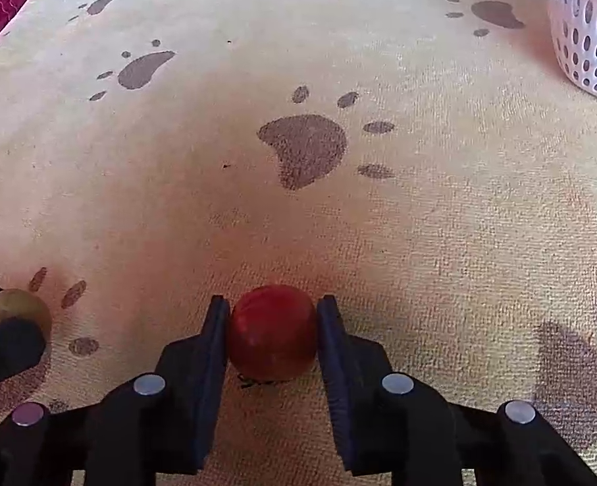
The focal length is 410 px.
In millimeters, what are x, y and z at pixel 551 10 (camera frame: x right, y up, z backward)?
(134, 114, -153)

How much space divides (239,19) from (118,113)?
0.115 m

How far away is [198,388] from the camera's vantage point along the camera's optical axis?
0.083 m

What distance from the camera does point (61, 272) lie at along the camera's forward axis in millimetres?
160

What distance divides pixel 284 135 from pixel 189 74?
0.091m

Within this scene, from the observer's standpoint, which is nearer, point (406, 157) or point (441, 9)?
point (406, 157)

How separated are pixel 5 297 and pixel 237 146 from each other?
12.2 cm

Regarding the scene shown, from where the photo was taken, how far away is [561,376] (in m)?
0.109

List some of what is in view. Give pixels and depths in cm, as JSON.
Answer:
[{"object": "kiwi", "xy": [10, 304], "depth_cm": 11.6}, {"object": "red tomato-like fruit", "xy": [272, 338], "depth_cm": 10.9}]

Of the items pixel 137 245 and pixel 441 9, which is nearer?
pixel 137 245

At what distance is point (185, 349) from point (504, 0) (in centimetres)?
30.9

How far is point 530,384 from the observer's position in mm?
110

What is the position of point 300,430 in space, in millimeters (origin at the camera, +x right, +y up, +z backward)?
(1, -58, -116)

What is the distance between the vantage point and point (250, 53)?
0.755 ft

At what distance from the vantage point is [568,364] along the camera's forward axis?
0.361 feet

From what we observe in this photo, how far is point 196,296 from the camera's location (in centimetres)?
14.6

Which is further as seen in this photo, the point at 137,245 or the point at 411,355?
the point at 137,245

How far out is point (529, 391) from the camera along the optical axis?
0.109 m
